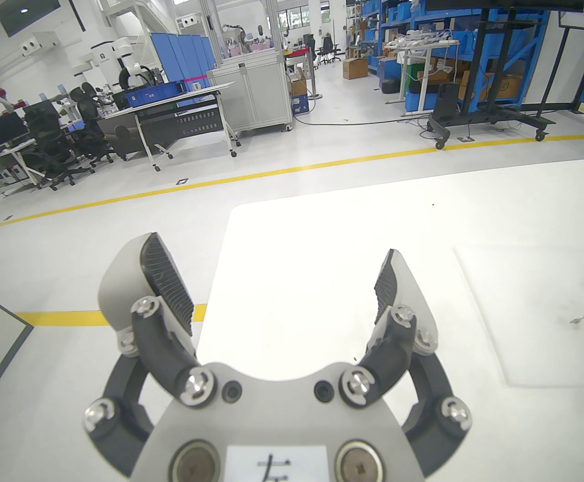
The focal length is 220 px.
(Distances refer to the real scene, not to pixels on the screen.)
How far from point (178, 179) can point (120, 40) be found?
241.8cm

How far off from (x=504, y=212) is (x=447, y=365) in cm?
31.5

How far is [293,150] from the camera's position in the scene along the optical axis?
2470 millimetres

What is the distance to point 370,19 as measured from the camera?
4348 millimetres

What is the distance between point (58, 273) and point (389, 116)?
3.816 meters

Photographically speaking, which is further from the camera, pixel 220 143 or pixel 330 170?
pixel 220 143

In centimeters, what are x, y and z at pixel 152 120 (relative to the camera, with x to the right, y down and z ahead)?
(-164.7, -150.7, 264.0)

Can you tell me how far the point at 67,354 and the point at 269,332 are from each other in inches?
61.30

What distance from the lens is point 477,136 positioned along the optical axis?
198.3 cm

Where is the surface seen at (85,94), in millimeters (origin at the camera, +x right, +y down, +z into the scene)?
(-3076, -2279, 3108)

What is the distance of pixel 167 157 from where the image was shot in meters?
3.097

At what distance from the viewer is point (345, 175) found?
1.909 meters

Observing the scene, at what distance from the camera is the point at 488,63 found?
199.3 centimetres

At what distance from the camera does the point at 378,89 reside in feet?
11.869

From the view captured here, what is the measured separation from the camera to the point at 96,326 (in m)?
1.246

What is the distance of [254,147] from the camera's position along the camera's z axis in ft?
8.969

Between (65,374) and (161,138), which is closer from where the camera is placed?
(65,374)

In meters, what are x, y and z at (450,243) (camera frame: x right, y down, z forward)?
(0.269, 0.003, 0.343)

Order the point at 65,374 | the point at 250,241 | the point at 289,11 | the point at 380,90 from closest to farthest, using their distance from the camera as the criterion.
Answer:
the point at 250,241 < the point at 65,374 < the point at 380,90 < the point at 289,11

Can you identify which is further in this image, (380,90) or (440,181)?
(380,90)

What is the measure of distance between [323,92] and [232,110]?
218.1 centimetres

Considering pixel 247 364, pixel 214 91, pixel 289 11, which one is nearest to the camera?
pixel 247 364

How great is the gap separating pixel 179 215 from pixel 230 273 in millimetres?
1820
